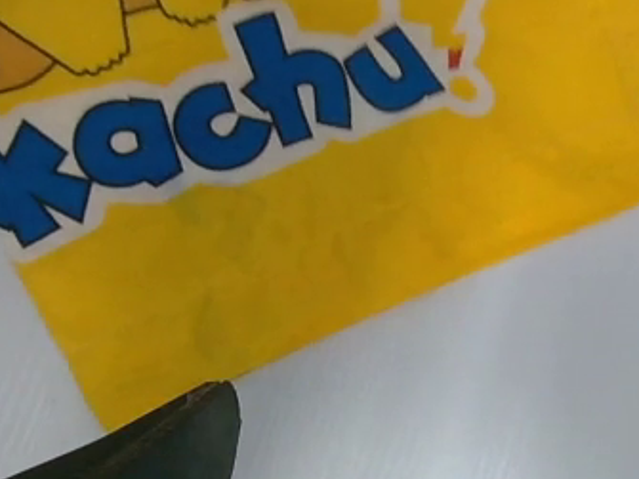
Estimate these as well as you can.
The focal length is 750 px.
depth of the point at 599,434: 40 cm
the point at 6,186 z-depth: 38 cm
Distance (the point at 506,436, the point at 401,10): 24 cm
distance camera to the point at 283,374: 38 cm
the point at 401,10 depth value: 41 cm
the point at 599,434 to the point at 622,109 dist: 19 cm
